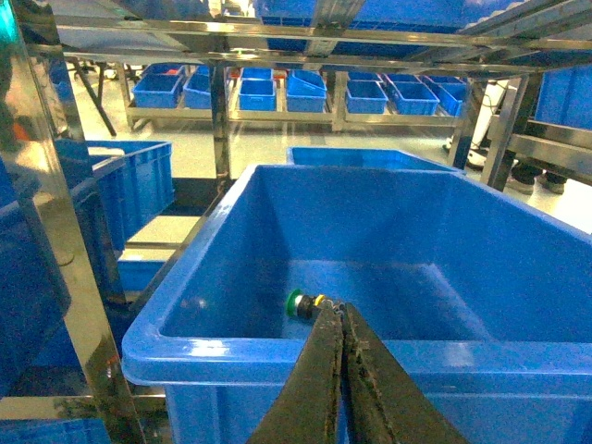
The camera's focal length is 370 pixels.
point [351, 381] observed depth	3 inches
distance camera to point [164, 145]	37 inches
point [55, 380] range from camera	15 inches
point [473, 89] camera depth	38 inches
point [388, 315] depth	20 inches
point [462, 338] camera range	18 inches
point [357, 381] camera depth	3 inches
